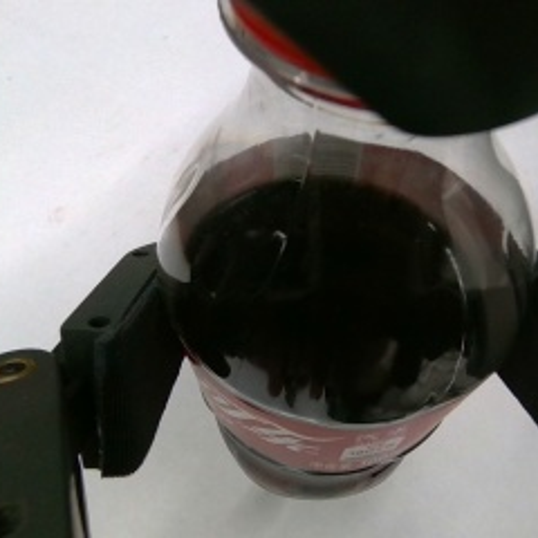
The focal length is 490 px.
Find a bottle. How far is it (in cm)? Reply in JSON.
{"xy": [346, 249], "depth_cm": 6.9}
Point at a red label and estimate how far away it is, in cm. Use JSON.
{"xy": [312, 447], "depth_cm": 8.6}
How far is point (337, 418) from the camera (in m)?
0.076
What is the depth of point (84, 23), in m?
0.340
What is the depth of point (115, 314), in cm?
7.6
